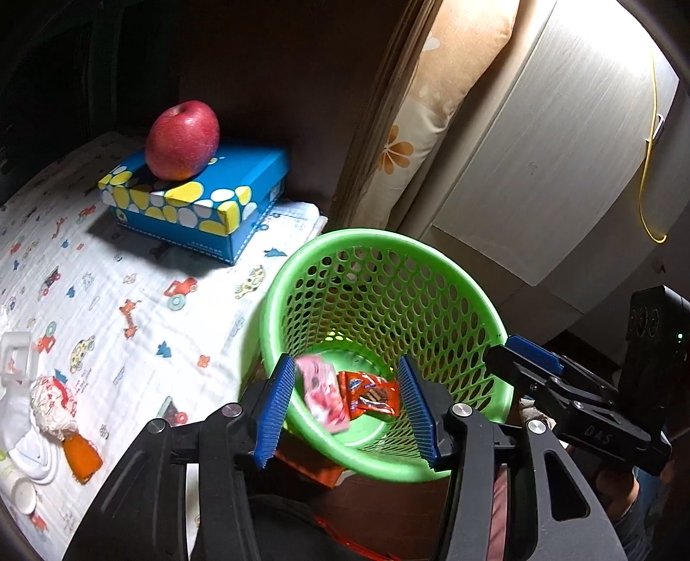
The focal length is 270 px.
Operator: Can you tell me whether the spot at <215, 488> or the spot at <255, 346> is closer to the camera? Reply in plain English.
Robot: Closer: the spot at <215, 488>
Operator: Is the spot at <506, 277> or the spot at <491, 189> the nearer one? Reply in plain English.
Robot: Looks like the spot at <491, 189>.
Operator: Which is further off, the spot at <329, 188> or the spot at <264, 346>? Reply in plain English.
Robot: The spot at <329, 188> is further away.
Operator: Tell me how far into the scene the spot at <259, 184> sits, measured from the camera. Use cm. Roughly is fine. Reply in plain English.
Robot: 27 cm or so.
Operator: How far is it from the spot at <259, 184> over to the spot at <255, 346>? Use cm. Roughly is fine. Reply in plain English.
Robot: Somewhere around 17 cm.
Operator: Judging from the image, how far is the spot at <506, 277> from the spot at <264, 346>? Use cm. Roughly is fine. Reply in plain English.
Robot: roughly 69 cm
